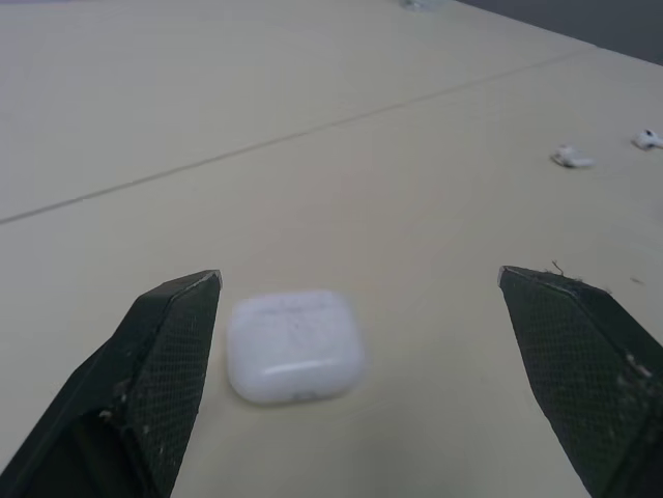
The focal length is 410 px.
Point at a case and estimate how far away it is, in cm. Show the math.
Position in the image: (295, 344)
Edges: (226, 353), (361, 342)
Size in pixels = sqrt((361 - 226)^2 + (353 - 342)^2) = 135 px
Real size ≈ 5.5 cm
Distance = focal length * real size / size in pixels = 410 * 5.5 / 135 = 16.7 cm
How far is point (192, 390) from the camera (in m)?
0.080
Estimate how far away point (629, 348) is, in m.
0.062
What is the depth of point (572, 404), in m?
0.072
